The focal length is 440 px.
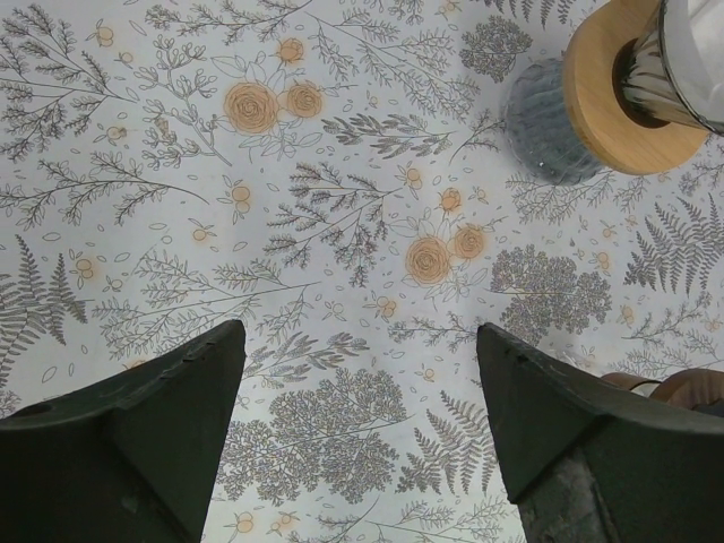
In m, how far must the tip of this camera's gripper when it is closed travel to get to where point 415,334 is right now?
0.22

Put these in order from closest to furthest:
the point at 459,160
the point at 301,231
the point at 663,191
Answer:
the point at 301,231 < the point at 459,160 < the point at 663,191

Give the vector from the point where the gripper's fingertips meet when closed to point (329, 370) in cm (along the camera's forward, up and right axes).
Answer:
(19.4, -5.4, -2.4)

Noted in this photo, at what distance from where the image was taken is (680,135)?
0.30m

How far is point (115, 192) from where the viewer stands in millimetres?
305

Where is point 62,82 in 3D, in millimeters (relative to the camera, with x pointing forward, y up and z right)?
(297, 132, -205)

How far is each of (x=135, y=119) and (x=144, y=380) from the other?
10.99 inches

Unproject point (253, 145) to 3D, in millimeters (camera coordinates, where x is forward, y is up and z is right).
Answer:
(330, 98, -82)

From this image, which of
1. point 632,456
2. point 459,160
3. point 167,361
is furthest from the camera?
point 459,160

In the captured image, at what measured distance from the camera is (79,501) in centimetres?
6.5

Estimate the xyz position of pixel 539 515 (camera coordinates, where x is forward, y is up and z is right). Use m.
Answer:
(0.096, -0.052, 0.038)

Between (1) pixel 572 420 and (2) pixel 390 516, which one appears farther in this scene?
(2) pixel 390 516

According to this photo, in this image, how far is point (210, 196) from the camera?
322mm

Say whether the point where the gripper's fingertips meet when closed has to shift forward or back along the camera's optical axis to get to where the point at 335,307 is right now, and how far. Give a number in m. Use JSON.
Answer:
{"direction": "forward", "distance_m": 0.196}

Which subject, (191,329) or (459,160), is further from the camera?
(459,160)

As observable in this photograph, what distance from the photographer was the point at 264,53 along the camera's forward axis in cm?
33.3

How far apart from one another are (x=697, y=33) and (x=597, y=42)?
0.08 metres

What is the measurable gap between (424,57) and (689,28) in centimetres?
19.7

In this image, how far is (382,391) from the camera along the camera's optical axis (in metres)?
0.35

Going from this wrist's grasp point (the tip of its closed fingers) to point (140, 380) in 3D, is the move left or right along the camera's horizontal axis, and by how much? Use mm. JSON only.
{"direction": "left", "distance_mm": 45}

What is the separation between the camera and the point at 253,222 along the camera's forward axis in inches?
12.97

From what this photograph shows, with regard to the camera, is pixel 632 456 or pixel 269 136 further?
pixel 269 136

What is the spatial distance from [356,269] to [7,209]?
241 millimetres

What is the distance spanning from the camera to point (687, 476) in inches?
2.09

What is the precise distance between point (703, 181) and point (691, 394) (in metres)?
0.30

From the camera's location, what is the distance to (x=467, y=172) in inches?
14.85

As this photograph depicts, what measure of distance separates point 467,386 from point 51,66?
0.39 metres
